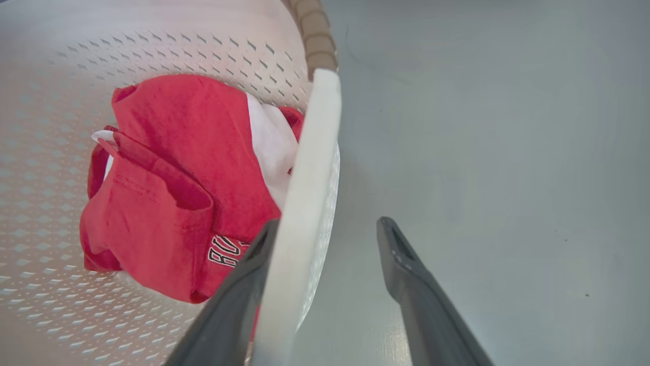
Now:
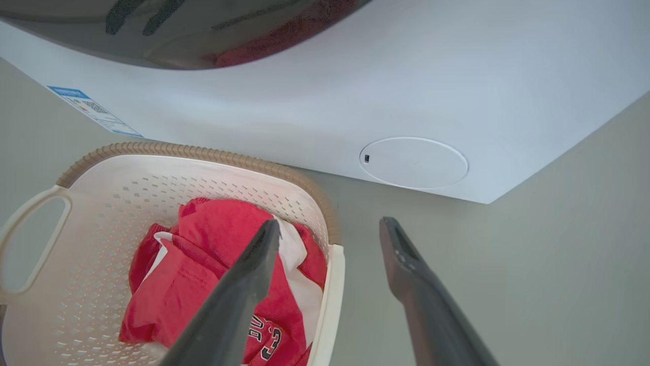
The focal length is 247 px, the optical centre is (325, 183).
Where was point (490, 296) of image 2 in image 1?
[592, 117]
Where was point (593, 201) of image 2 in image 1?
out of view
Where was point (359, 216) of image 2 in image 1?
[382, 46]
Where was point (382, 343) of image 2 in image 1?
[435, 204]
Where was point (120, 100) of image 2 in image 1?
out of view
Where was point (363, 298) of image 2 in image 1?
[401, 152]
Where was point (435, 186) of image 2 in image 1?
out of view
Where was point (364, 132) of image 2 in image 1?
out of view
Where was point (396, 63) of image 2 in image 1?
out of view
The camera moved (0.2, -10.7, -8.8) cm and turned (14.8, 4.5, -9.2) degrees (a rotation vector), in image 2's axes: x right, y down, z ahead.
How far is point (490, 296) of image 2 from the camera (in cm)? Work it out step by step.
Same point in image 1: (592, 117)
Lens distortion: too large to triangulate
Estimated depth ≈ 30.2 cm
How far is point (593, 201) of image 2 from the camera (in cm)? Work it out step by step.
Same point in image 1: out of view, so can't triangulate
Estimated depth ≈ 32.6 cm
